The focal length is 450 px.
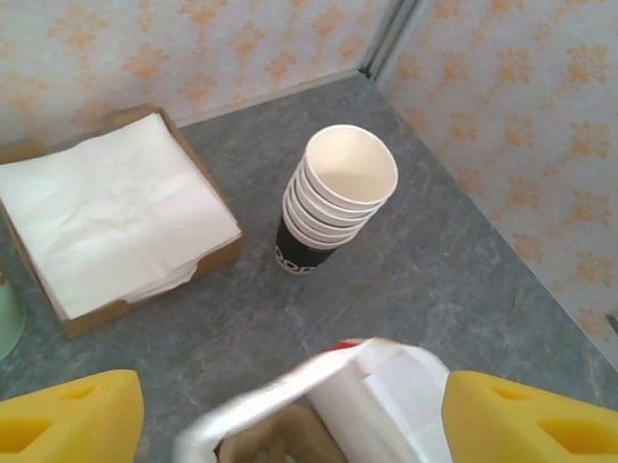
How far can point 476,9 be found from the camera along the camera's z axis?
24.97 inches

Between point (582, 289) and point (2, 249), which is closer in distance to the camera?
point (2, 249)

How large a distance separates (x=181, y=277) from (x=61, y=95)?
251 mm

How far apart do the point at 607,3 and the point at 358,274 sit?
1.385 feet

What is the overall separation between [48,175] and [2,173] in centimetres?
4.3

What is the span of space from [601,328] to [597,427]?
72.6 cm

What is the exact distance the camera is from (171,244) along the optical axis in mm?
475

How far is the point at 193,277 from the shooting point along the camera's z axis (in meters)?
0.503

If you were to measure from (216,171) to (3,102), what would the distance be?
0.251 metres

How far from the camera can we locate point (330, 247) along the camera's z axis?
0.470m

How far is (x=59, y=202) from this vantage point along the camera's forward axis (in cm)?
46.3

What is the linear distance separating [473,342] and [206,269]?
350 mm

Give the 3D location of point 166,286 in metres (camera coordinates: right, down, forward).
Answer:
(-0.149, 0.057, 0.458)

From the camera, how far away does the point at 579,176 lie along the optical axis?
2.023ft

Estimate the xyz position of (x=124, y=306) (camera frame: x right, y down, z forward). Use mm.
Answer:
(-189, 77, 446)

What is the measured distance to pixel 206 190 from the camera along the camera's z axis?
20.30 inches

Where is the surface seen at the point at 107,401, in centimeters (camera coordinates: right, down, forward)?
(-3.6, 3.0, 7.7)

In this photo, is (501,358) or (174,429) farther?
(501,358)

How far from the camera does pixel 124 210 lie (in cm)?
48.2

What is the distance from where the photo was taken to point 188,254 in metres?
0.473

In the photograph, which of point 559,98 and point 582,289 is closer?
point 559,98

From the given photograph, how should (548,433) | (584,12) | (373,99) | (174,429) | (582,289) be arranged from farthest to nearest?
(373,99) > (582,289) > (584,12) > (174,429) > (548,433)

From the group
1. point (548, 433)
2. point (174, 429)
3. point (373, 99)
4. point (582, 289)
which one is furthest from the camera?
point (373, 99)
